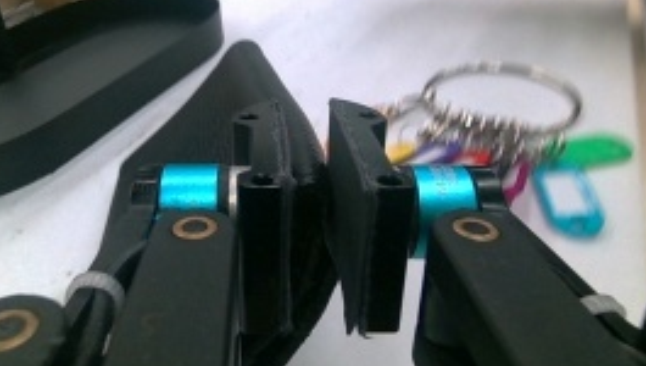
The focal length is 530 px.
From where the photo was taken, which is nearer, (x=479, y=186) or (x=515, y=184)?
(x=479, y=186)

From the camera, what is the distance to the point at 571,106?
1.067ft

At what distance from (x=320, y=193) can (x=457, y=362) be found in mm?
44

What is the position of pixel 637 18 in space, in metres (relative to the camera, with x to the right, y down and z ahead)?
(0.238, -0.127, 0.425)

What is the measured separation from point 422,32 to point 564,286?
0.385m

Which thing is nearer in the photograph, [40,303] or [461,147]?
[40,303]

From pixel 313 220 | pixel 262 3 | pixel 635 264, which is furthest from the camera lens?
pixel 262 3

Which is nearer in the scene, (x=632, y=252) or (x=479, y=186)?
(x=479, y=186)

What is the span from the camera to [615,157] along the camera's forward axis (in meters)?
0.284

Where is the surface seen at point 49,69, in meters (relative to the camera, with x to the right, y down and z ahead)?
(-0.219, -0.090, 0.394)

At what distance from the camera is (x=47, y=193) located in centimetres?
27.1

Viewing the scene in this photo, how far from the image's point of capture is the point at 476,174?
9.2 centimetres

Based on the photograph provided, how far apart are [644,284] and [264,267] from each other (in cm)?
18.8

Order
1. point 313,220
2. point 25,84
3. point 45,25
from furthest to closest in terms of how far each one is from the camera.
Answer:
point 45,25, point 25,84, point 313,220

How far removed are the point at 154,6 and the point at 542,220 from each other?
1.246 feet

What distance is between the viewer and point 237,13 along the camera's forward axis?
1.577 ft

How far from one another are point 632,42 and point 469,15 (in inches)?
4.62

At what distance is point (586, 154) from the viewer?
11.16 inches

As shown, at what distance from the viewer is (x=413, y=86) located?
1.159 feet

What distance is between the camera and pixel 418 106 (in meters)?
0.331

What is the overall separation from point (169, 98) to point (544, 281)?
0.320 m

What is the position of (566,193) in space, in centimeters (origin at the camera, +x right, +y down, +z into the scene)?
(11.1, 0.4, 26.0)

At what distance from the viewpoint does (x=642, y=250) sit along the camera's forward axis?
9.19 inches
